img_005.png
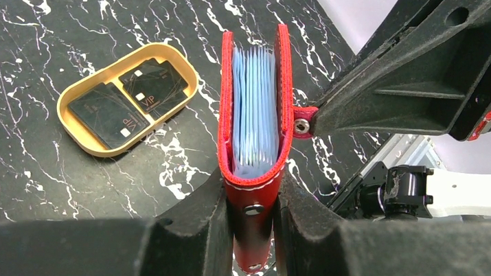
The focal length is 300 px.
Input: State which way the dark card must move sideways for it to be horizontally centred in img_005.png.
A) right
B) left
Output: A
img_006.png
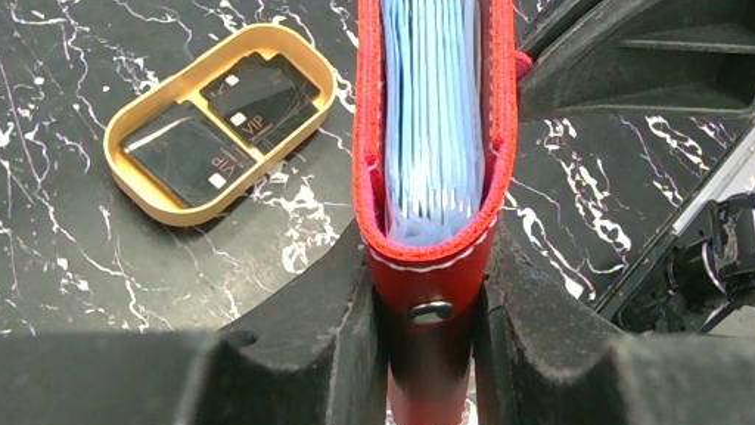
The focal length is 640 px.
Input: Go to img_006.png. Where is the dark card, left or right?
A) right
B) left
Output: B
